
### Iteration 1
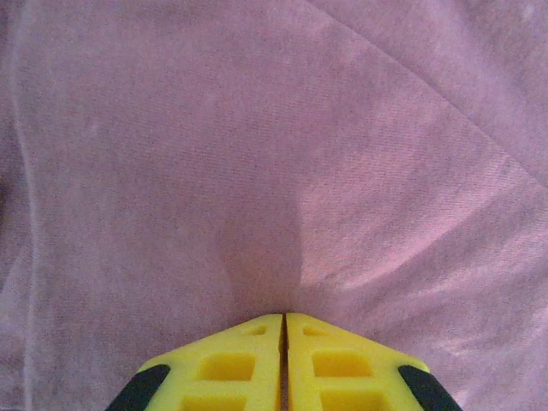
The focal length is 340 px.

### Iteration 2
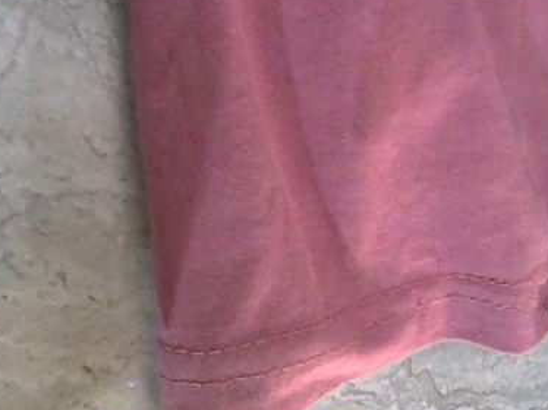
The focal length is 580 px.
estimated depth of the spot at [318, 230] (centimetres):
11

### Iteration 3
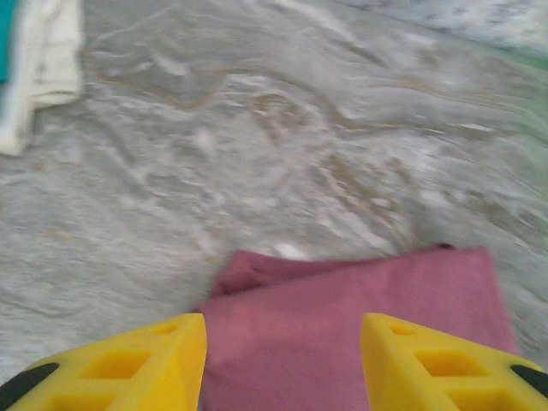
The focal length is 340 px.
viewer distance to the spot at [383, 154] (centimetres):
31
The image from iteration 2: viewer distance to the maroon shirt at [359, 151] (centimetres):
11
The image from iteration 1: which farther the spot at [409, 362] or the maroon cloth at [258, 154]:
maroon cloth at [258, 154]
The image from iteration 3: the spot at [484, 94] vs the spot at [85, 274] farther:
spot at [484, 94]
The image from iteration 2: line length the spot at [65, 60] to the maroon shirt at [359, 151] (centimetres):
6
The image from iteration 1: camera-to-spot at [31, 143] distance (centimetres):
8
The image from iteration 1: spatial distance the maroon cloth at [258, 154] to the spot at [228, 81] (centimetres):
2
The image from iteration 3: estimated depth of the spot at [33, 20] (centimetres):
22
